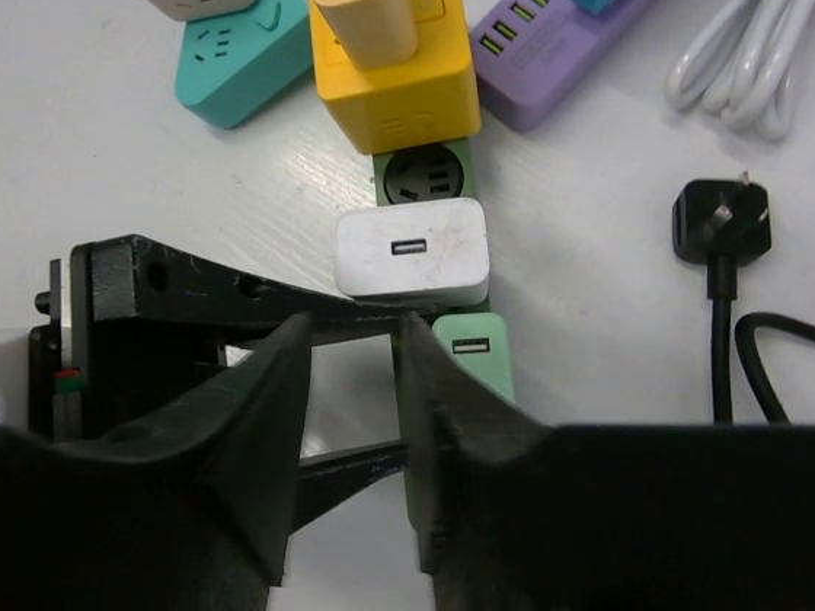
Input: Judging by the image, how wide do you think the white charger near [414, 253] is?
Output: 3.5 centimetres
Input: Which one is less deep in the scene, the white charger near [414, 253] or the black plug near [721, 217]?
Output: the white charger
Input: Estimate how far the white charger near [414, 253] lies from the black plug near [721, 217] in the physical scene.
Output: 13.6 centimetres
